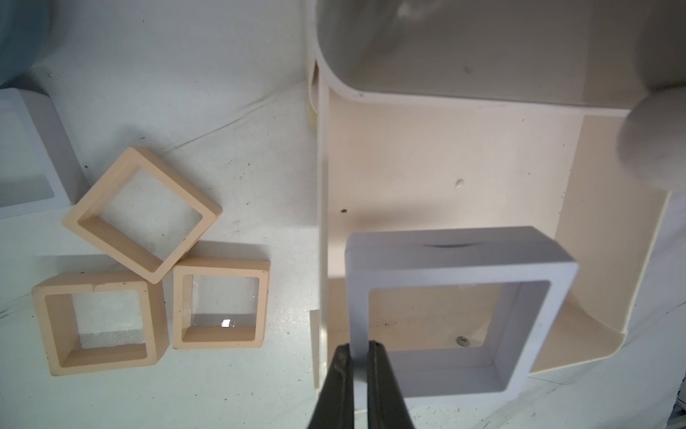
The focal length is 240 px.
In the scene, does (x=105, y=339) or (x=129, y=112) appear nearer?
(x=129, y=112)

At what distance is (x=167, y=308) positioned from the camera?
0.217m

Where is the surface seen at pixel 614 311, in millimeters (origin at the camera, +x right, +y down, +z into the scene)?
(195, 65, 165)

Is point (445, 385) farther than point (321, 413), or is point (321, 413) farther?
point (445, 385)

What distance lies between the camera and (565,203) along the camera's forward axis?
185mm

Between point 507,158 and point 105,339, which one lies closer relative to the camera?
point 507,158

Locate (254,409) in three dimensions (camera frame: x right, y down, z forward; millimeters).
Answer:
(-90, 187, 254)

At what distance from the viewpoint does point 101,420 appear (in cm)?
22.7

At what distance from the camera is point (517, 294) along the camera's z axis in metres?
0.092

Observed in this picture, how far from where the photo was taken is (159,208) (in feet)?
0.647

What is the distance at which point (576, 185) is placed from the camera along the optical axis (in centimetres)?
17.7

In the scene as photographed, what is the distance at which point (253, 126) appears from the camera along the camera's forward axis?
0.646 feet

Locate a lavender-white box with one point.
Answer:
(447, 257)

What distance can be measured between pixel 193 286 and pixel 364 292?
19.7 cm

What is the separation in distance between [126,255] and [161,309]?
0.174ft

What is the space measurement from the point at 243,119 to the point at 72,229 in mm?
134

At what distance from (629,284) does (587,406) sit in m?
0.385

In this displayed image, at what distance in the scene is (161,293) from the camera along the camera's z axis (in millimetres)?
210
